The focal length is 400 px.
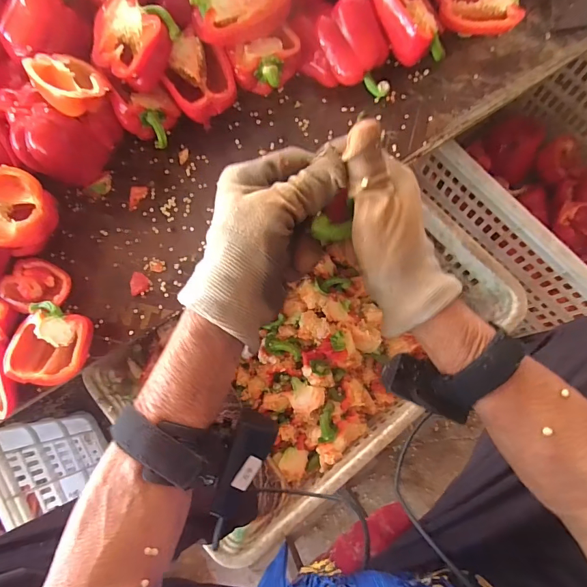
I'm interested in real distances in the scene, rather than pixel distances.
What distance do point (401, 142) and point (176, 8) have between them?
0.307 meters

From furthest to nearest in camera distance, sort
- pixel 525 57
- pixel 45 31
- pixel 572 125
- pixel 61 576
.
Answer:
pixel 572 125 → pixel 525 57 → pixel 45 31 → pixel 61 576

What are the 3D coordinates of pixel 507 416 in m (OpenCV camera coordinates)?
(0.138, 0.081, 0.255)

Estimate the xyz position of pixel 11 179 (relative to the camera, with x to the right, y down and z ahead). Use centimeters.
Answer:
(-31.0, -12.3, 43.4)

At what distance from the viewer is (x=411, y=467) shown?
725 millimetres

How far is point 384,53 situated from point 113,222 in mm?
381

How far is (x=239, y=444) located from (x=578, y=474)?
0.693 feet

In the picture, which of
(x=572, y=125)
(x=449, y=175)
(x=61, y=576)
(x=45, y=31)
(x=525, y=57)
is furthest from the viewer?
(x=572, y=125)

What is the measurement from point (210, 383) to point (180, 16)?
461mm

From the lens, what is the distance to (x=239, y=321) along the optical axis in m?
0.240

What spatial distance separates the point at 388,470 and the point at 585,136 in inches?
27.56

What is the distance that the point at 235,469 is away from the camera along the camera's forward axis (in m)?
0.257

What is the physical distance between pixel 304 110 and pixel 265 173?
0.302 m

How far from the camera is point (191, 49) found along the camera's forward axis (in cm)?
48.4

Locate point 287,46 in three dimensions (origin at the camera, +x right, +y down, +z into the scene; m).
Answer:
(-0.009, -0.282, 0.484)

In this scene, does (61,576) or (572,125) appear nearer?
(61,576)

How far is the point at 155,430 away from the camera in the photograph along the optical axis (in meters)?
0.222

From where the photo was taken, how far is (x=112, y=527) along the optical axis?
8.40 inches

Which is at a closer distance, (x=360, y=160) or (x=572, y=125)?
(x=360, y=160)

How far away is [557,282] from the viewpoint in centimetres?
56.0

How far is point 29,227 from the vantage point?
43.7 cm

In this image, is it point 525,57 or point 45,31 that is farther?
point 525,57

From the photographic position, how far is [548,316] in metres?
0.629
